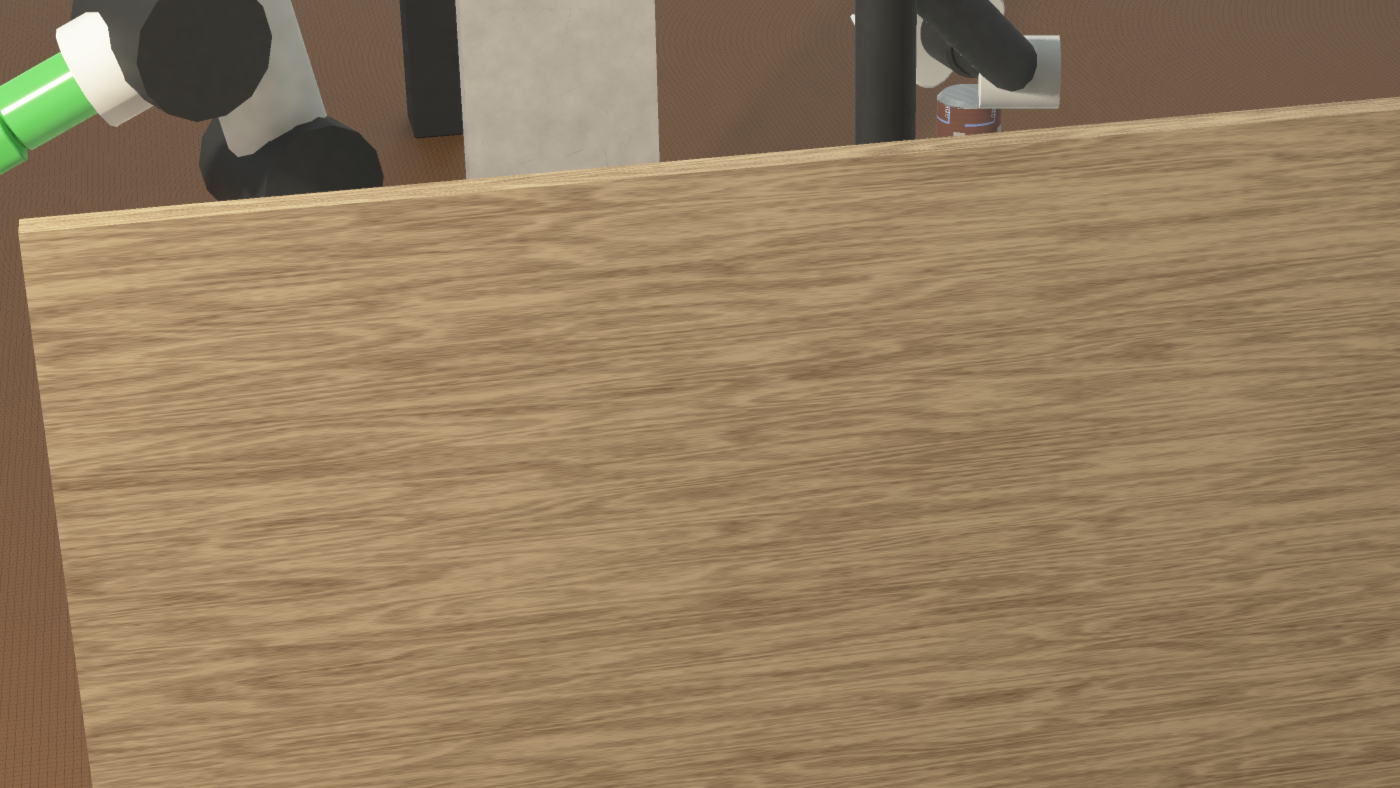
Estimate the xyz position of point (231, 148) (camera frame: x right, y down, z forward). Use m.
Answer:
(-0.366, -0.192, 2.198)

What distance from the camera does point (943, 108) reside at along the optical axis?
2.31m

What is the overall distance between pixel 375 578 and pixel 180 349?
0.562 feet

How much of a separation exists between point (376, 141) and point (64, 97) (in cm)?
338.7

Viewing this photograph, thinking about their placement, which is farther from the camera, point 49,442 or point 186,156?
point 186,156

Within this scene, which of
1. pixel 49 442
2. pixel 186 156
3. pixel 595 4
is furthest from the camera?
pixel 186 156

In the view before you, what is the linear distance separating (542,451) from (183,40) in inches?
23.76

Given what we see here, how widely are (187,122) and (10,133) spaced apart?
11.629 feet

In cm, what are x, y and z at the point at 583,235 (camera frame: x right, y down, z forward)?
(-6.1, -8.3, 146.7)

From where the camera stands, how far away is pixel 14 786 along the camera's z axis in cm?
334.8

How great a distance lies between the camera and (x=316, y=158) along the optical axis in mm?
2174

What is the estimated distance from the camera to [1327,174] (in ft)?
5.04

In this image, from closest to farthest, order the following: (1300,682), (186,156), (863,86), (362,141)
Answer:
1. (1300,682)
2. (863,86)
3. (362,141)
4. (186,156)

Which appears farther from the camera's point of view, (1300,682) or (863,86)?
(863,86)

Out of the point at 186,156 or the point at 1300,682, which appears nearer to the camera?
the point at 1300,682

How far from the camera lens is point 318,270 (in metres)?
1.45

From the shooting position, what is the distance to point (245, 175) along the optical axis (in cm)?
218.3

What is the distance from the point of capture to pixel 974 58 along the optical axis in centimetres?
193.3

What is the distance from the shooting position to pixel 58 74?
6.584 ft

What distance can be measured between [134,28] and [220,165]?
0.885ft

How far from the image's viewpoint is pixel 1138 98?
5506 mm

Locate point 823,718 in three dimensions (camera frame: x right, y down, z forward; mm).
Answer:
(71, 187, 1619)

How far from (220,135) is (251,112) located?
0.237ft
